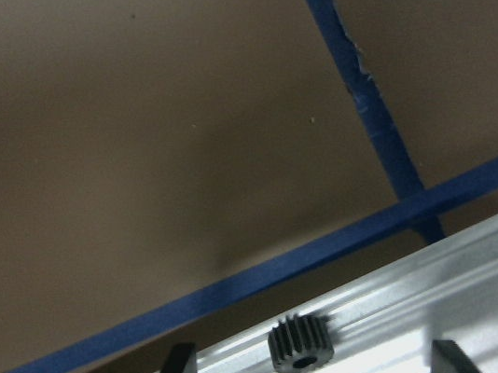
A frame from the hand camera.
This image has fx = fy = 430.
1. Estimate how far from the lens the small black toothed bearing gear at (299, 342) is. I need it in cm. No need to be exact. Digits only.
15
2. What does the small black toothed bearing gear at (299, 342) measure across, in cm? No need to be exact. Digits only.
2
